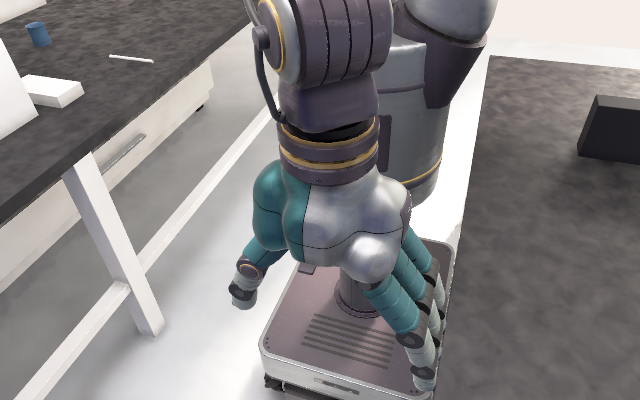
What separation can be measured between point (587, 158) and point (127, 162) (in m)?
2.089

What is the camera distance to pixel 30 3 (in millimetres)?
2099

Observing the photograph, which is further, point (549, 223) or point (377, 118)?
point (549, 223)

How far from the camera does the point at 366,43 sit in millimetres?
301

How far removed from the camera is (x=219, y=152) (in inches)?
106.47

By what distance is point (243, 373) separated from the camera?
1.641m

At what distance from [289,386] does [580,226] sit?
97.6 cm

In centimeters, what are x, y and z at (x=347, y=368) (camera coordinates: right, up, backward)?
(8.0, -49.0, -134.1)

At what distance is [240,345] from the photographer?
5.666 ft

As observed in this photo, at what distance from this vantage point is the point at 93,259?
2090 mm

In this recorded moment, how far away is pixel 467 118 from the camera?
113.69 inches

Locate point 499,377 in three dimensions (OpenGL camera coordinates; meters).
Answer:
(0.295, -0.292, -0.758)

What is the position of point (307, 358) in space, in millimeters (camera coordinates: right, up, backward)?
(-37, -471, -1370)

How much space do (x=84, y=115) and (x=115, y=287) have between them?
577 mm

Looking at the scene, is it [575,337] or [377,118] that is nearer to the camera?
[377,118]

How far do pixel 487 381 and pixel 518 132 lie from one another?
2.597 feet

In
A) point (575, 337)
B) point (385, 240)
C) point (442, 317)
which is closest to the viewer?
point (385, 240)

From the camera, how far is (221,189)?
2440mm

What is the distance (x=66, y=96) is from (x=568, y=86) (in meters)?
1.579

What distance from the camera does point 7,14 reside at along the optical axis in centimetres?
200.8

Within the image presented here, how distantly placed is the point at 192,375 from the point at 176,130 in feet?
5.624

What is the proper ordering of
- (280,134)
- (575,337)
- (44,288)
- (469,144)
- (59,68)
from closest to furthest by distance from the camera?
(280,134) → (575,337) → (59,68) → (44,288) → (469,144)

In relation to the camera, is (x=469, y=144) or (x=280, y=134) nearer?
(x=280, y=134)
